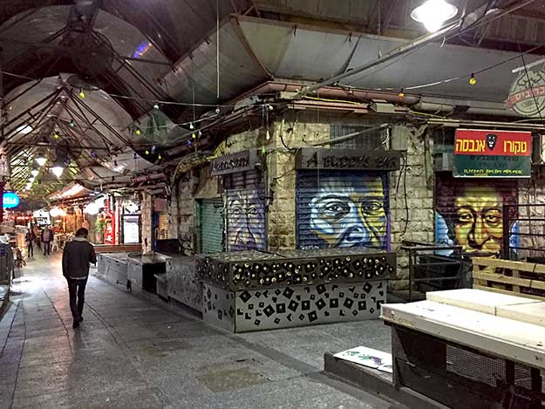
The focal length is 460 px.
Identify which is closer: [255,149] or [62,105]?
[255,149]

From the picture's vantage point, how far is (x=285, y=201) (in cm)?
995

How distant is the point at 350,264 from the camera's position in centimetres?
792

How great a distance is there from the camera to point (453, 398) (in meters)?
3.75

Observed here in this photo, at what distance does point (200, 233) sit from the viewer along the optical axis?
14.5m

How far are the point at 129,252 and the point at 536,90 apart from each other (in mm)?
15171

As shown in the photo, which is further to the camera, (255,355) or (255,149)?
(255,149)

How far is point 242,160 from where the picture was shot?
10367mm

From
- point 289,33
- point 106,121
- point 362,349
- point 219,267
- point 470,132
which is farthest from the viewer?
point 106,121

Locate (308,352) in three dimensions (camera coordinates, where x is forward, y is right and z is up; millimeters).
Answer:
(6309, 493, -2046)

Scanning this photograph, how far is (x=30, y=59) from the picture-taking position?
43.0ft

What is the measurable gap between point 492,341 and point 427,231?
26.6ft

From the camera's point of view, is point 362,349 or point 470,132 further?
point 470,132

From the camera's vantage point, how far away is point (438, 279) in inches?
342

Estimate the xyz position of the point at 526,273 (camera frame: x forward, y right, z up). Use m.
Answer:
(6.93, 3.85, -1.04)

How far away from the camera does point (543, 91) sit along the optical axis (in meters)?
7.39

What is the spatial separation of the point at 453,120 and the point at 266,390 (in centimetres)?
854

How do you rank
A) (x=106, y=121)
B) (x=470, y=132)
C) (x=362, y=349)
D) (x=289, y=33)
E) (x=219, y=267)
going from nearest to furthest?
(x=362, y=349) < (x=219, y=267) < (x=289, y=33) < (x=470, y=132) < (x=106, y=121)

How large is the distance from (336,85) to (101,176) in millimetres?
16679

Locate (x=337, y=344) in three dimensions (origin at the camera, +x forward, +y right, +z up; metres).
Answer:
(6.63, 0.95, -2.04)

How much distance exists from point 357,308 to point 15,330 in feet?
20.9

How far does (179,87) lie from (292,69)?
3898mm

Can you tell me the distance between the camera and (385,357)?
5344mm
